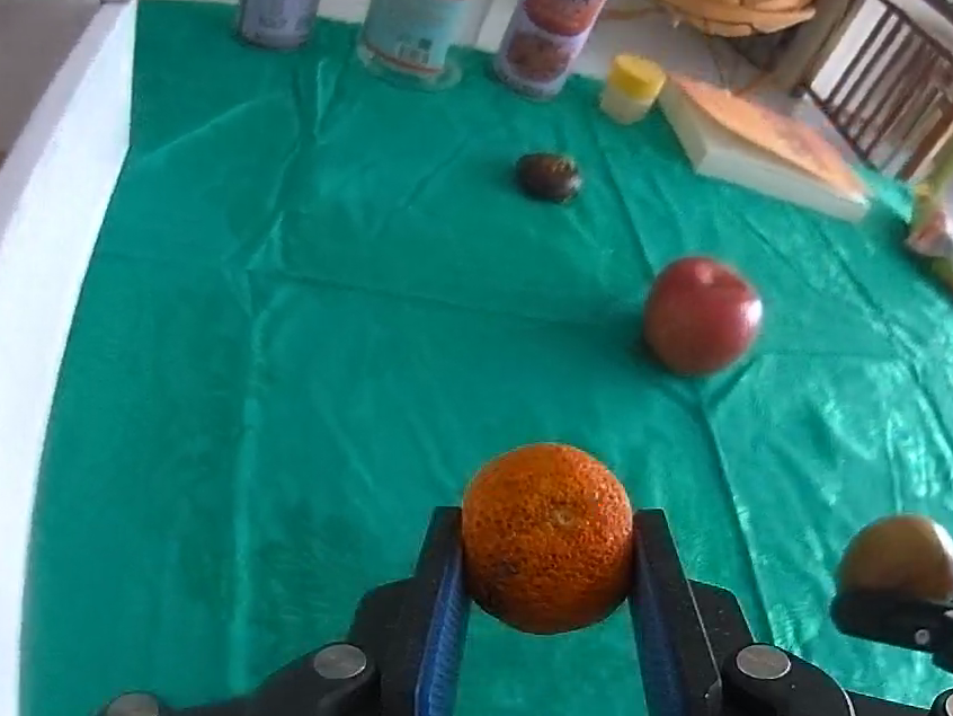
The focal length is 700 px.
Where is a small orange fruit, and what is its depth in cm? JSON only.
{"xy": [543, 518], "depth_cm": 10.9}
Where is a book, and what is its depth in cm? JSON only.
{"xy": [737, 141], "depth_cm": 59.0}
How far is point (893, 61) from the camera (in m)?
2.03
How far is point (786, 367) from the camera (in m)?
0.44
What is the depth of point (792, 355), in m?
0.46
